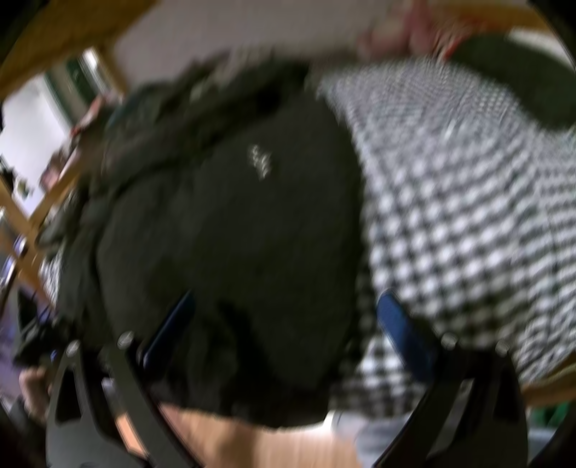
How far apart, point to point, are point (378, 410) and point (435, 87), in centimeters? Roughly 47 cm.
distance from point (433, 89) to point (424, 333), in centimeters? I get 41 cm.
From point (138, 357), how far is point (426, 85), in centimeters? It comes to 51 cm.
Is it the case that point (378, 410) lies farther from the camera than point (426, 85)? no
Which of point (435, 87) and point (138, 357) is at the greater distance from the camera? Probably point (435, 87).
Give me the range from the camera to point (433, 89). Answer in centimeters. Maybe 26 cm.
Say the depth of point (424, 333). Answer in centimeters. Close to 7 cm.
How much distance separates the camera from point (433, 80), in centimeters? The camera is 28 cm from point (433, 80).
